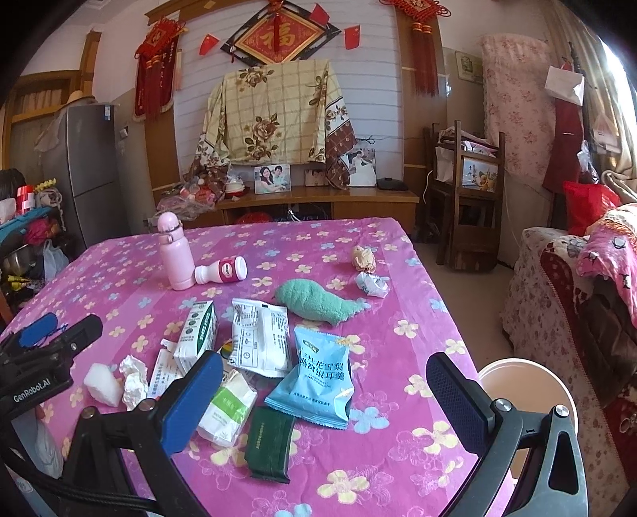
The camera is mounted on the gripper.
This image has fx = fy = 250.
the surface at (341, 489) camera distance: 0.162 meters
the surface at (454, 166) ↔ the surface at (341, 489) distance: 1.484 meters
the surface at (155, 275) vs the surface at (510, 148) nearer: the surface at (155, 275)
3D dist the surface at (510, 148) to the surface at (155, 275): 1.932 meters
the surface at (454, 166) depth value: 1.136 meters
